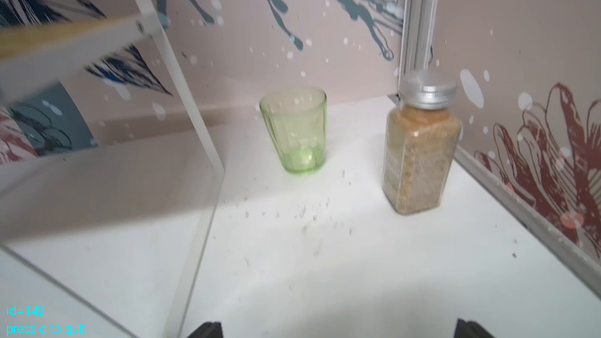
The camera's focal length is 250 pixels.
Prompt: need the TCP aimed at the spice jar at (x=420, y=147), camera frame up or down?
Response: up

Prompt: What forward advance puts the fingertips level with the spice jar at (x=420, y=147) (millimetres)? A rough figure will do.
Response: 133 millimetres

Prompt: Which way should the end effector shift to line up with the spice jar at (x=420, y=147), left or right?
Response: right

